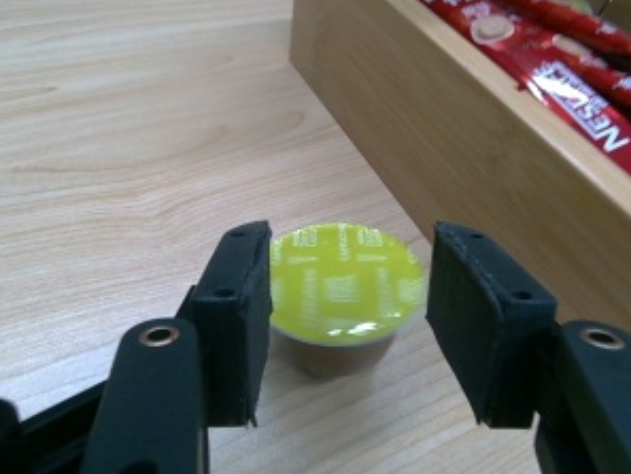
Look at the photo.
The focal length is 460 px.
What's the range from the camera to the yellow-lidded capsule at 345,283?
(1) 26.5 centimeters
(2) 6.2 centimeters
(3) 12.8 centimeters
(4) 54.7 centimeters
3
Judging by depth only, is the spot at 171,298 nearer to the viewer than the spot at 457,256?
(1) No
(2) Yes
1
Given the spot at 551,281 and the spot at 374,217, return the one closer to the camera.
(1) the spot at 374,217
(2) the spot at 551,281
2
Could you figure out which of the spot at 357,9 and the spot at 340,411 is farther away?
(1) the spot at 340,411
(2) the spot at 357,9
2
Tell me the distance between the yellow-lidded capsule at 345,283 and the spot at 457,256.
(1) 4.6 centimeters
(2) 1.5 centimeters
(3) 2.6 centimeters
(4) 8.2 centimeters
1
